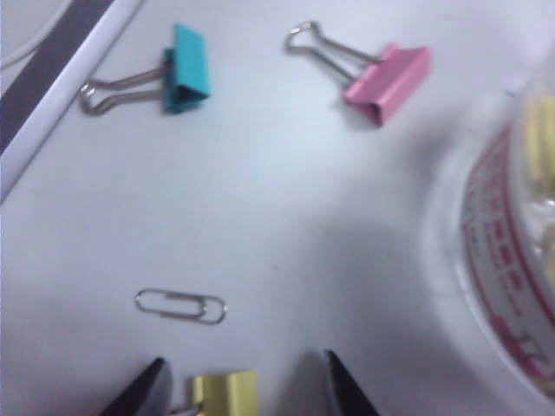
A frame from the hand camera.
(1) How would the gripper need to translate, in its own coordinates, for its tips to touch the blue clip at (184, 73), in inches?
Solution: Left by 1.0 inches, up by 2.2 inches, forward by 2.7 inches
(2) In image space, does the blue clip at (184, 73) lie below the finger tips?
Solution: No
